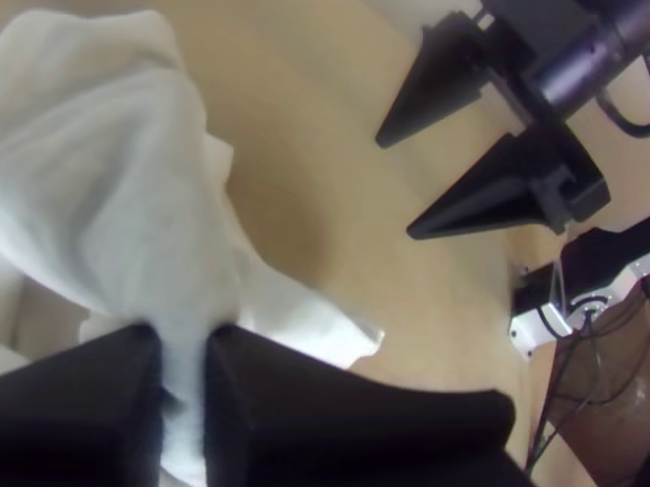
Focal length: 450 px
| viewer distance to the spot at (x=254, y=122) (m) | 0.388 |
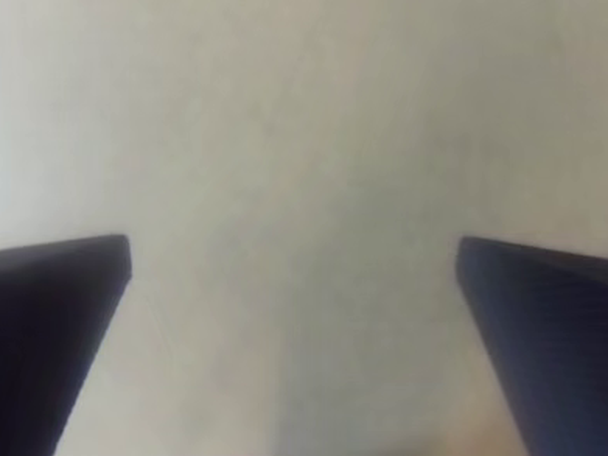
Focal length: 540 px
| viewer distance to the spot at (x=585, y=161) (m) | 0.232 |
